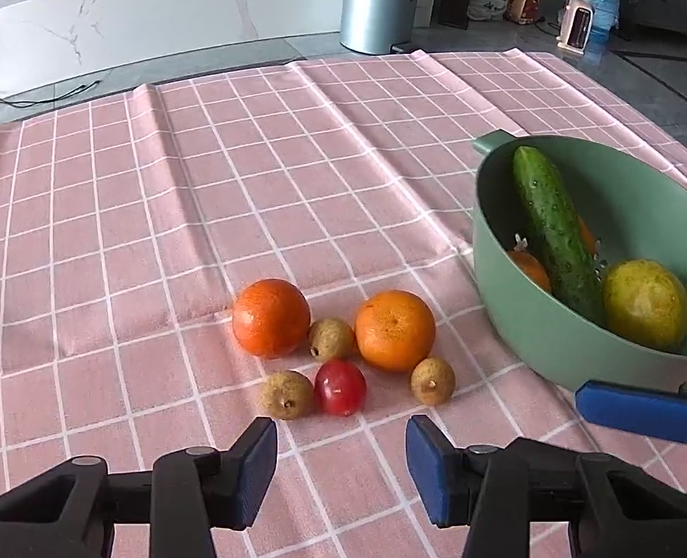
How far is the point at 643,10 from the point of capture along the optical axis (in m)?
2.210

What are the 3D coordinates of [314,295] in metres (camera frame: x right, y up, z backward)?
(-0.018, -0.010, -0.324)

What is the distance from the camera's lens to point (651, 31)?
2583 mm

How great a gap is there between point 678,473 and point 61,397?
36.3 centimetres

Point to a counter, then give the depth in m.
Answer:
(73, 230), 0.351 m

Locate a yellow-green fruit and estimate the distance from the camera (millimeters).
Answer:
(646, 304), 271 millimeters

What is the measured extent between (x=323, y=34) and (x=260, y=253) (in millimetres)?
1632

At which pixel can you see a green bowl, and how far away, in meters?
(681,202), 0.321 meters

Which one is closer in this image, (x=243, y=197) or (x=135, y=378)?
(x=135, y=378)

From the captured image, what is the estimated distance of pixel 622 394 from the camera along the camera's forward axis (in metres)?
0.171

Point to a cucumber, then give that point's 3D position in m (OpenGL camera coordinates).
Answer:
(555, 230), at (0.129, 0.031, -0.299)

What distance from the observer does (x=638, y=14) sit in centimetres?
221.7

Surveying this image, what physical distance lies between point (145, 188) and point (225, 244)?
0.099m

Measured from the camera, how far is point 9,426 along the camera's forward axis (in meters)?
0.238

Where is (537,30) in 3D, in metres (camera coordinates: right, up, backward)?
(0.891, 1.159, -2.101)

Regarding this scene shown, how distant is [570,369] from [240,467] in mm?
201

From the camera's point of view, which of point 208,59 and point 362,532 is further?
point 208,59

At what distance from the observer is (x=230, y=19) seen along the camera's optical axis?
5.079 ft

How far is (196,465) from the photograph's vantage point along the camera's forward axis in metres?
0.097

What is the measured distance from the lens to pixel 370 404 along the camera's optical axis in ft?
0.896

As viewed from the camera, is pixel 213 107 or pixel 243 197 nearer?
pixel 243 197

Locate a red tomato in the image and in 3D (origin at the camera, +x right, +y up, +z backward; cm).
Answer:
[340, 388], at (-0.2, -5.5, -25.6)
